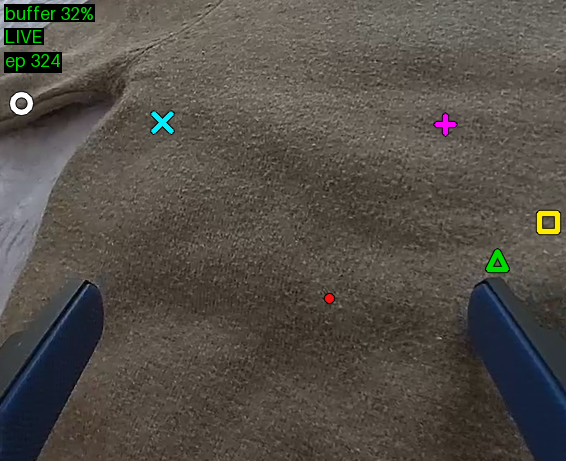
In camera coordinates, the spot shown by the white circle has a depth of 0.267 m.
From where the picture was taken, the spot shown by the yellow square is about 0.126 m away.
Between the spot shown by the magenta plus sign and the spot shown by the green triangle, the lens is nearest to the spot shown by the green triangle.
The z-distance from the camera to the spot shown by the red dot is 0.144 m.
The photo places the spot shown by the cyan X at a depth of 0.202 m.
